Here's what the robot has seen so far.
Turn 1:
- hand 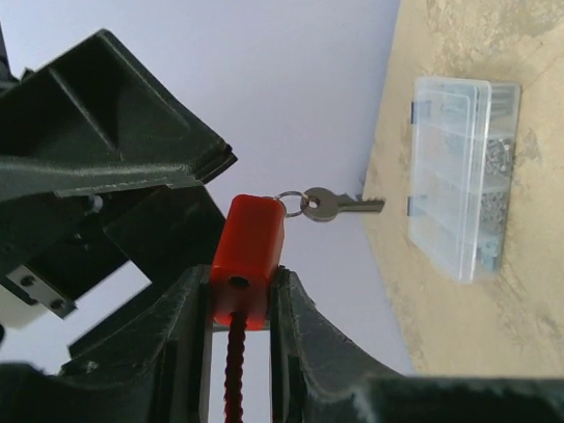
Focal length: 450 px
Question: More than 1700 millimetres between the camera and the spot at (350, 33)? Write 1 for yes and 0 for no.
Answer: 0

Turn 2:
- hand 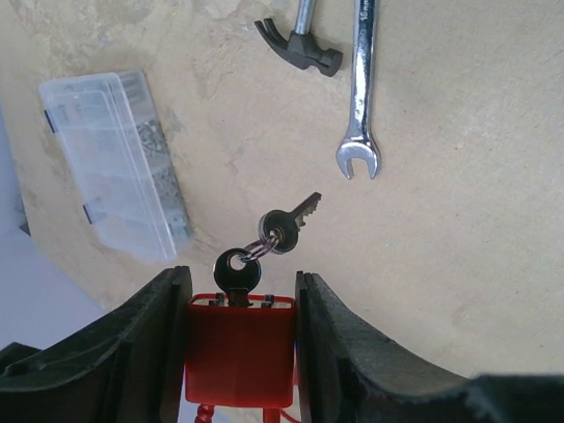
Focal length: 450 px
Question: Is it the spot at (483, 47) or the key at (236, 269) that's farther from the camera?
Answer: spot at (483, 47)

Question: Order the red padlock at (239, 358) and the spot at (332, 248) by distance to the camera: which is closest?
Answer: red padlock at (239, 358)

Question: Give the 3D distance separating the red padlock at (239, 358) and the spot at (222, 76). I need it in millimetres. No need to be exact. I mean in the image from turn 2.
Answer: 290

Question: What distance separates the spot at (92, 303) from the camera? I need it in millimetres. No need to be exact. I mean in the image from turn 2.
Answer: 785

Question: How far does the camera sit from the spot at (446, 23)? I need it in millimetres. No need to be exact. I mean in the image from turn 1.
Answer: 523

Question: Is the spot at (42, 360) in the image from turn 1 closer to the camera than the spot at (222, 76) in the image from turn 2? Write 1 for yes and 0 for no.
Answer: 0

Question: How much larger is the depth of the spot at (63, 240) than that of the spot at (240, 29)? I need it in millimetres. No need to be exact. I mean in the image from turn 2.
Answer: 395

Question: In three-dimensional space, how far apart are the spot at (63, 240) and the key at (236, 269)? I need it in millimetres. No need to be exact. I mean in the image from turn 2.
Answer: 686

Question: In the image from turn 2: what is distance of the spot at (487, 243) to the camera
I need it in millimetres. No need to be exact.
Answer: 306

